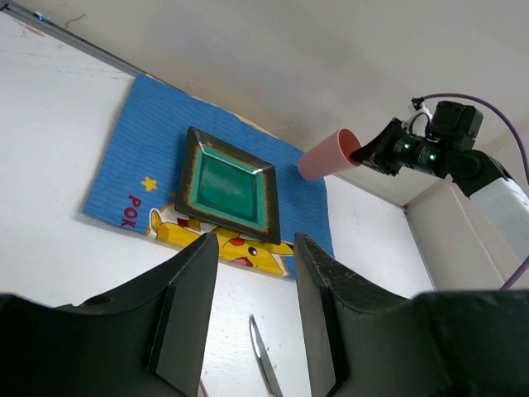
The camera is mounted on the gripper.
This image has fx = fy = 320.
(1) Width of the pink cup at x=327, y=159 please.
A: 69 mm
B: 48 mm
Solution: A
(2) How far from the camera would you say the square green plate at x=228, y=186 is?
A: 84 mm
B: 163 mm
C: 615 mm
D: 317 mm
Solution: C
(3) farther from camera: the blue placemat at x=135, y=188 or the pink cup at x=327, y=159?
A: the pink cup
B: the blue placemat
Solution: A
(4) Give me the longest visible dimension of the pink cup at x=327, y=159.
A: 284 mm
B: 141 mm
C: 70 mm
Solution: B
